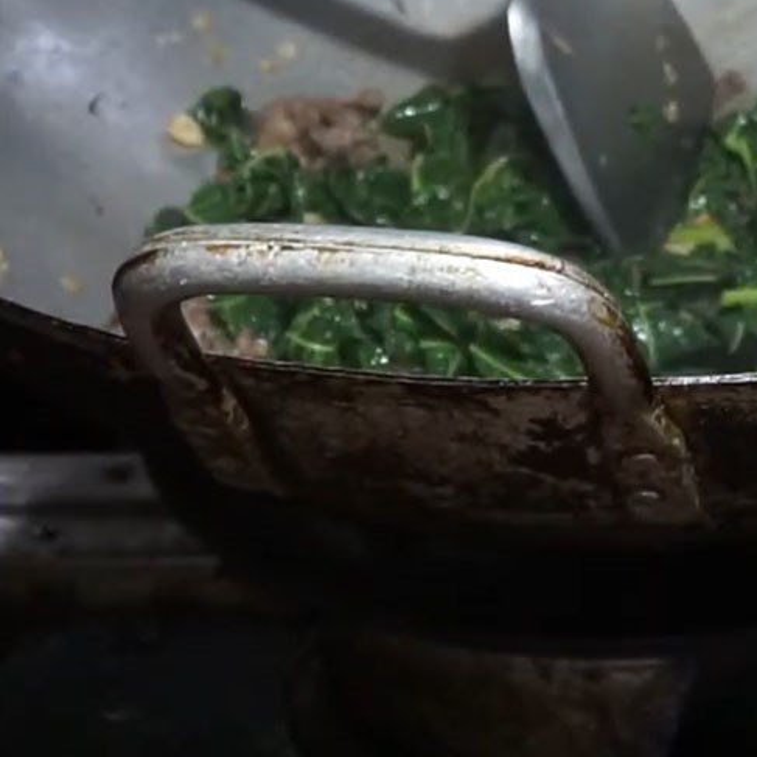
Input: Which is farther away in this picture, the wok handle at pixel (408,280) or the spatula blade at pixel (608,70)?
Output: The spatula blade
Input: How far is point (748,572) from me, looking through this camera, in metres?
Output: 0.67 m
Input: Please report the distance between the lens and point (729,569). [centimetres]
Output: 67 cm
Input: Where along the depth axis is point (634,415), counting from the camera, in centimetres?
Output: 59 cm
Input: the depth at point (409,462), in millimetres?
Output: 603 mm
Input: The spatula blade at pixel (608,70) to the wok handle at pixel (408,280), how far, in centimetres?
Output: 27 cm
